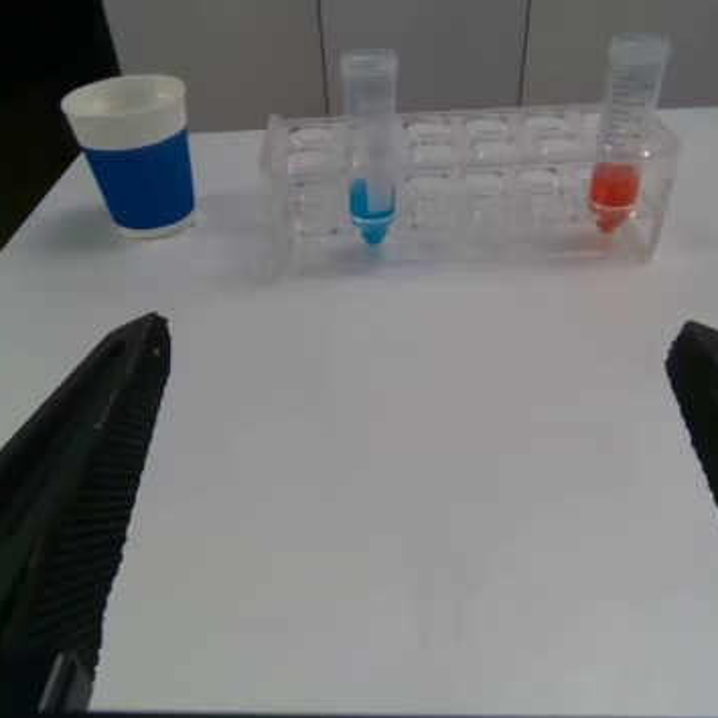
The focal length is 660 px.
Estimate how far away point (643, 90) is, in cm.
35.0
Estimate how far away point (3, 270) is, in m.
0.441
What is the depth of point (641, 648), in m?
0.225
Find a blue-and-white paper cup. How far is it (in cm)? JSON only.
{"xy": [128, 118], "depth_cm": 39.7}
